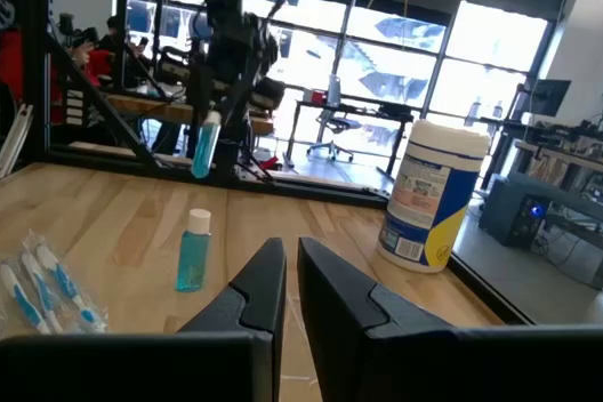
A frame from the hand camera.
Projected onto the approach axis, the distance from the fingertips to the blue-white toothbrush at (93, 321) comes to 6.7in.
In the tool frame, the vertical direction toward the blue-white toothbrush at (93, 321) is down.
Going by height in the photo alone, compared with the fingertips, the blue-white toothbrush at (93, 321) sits lower.
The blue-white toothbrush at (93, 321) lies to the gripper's left.
